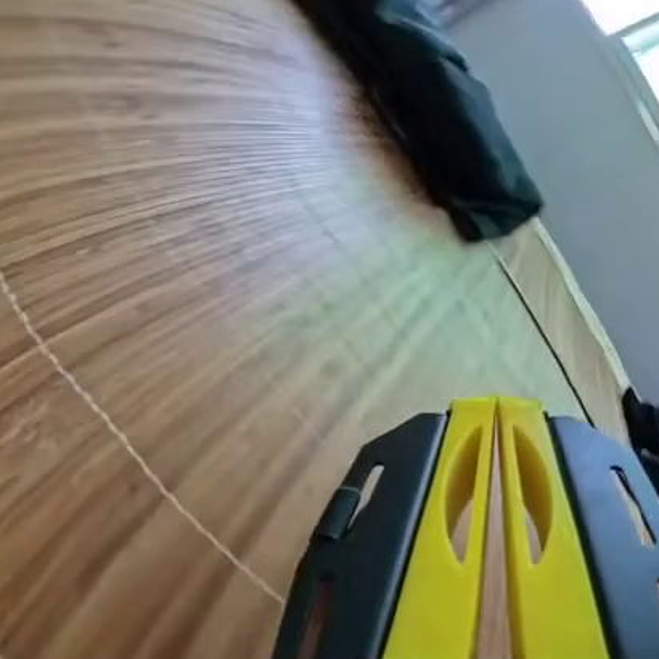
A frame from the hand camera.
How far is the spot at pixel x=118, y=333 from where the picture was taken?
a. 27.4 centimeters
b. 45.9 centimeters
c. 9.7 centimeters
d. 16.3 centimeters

d. 16.3 centimeters

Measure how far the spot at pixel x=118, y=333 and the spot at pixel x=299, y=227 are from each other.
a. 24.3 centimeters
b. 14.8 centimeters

b. 14.8 centimeters

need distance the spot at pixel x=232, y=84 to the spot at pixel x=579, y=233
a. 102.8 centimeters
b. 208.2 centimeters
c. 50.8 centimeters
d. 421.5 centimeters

b. 208.2 centimeters

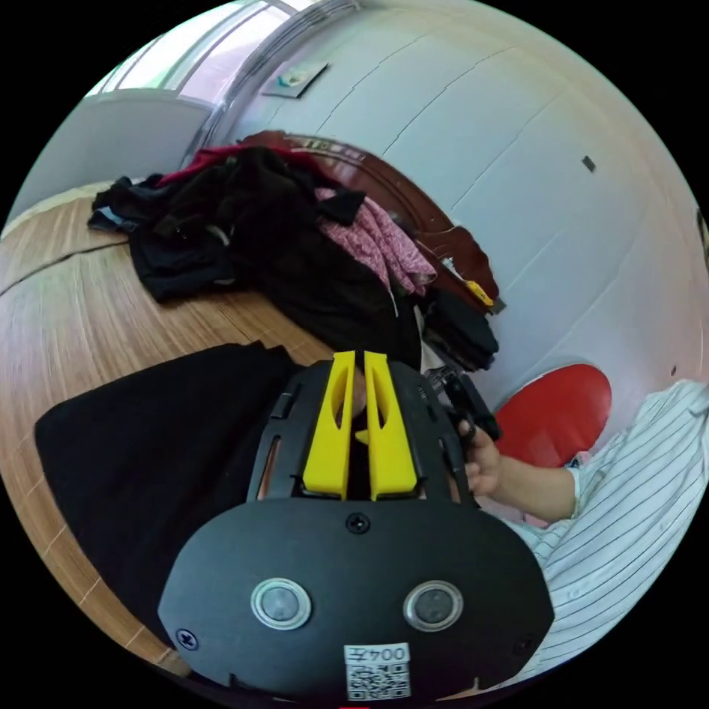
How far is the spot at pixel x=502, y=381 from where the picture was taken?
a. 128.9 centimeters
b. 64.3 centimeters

a. 128.9 centimeters

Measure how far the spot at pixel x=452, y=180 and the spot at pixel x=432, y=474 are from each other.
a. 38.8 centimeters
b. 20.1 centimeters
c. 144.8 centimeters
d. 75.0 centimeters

c. 144.8 centimeters

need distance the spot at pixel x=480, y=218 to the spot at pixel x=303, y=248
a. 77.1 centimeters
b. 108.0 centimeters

b. 108.0 centimeters

